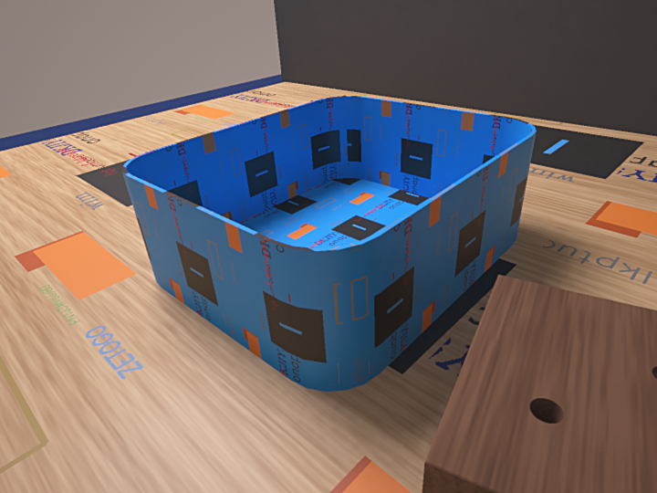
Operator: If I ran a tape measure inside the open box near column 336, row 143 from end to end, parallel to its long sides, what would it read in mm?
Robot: Approx. 265 mm
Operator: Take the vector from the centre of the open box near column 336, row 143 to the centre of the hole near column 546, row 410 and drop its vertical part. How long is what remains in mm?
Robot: Approx. 241 mm
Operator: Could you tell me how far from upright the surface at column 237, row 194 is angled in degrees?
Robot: Approx. 0 degrees
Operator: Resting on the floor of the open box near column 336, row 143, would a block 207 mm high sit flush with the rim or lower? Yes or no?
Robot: No
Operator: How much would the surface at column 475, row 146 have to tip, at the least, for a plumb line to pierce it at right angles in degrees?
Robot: Approx. 90 degrees
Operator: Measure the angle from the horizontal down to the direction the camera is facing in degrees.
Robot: Approx. 31 degrees
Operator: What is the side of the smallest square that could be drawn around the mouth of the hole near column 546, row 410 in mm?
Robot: Approx. 12 mm
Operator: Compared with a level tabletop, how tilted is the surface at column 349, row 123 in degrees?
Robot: Approx. 90 degrees
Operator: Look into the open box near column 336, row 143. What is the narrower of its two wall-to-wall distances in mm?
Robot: Approx. 226 mm
